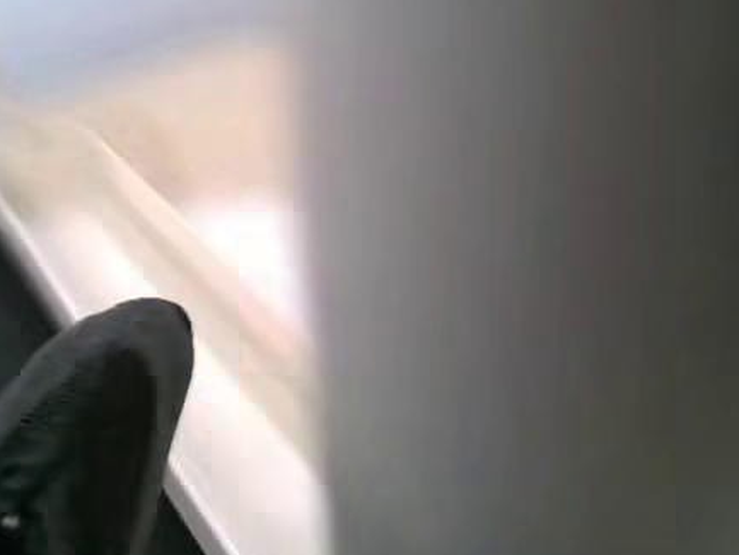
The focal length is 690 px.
<question>How far is the spot at [512, 303] from me, looking through this camera? Give it in metres. Digits only.</question>
<answer>0.108</answer>
<question>What's the distance between the spot at [717, 91] and the spot at [645, 291]? Give it in metres. Digits only.</question>
<answer>0.028</answer>
<question>Work out how far the spot at [587, 347] is from the camera's viewpoint. Give it in metres. Digits only.</question>
<answer>0.104</answer>
<question>depth from camera for the spot at [717, 91]
Give it in metres. Digits only.</question>
<answer>0.083</answer>
<question>Looking at this photo, what's the depth of the spot at [577, 192]? Give it in metres. Digits only.</question>
<answer>0.096</answer>
<question>If I'm looking through this camera, how far away is the spot at [587, 304]? Give it in metres. Digits only.</question>
<answer>0.101</answer>
<question>Is the spot at [645, 291] less than 0.2m from the camera?</question>
<answer>yes</answer>
